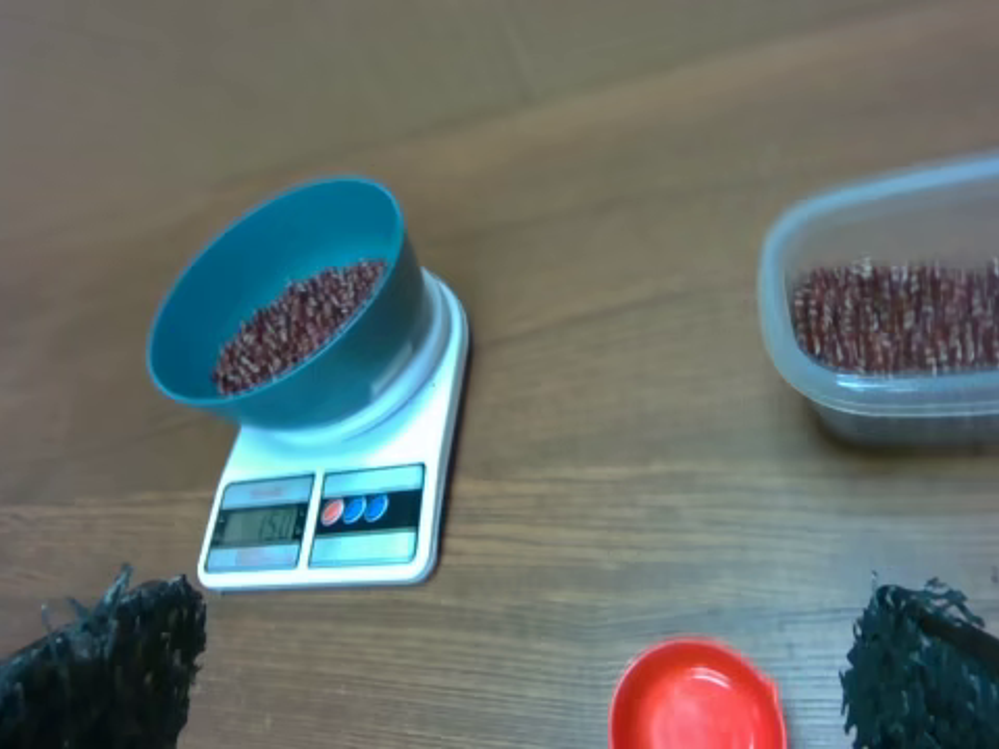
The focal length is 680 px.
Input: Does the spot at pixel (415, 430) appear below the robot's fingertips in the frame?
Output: no
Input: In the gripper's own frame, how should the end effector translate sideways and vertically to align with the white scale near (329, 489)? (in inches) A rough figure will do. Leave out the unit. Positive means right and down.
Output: [-5, 6]
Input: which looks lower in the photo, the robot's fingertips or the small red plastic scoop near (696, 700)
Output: the small red plastic scoop near (696, 700)
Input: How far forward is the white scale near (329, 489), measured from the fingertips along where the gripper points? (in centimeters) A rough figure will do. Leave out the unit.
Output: 25
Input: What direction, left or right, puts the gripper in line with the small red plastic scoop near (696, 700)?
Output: right
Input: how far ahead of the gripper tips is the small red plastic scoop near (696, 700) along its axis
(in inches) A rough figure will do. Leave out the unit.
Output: 5
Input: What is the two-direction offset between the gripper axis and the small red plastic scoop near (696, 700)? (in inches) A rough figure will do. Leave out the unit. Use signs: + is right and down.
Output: [2, 6]
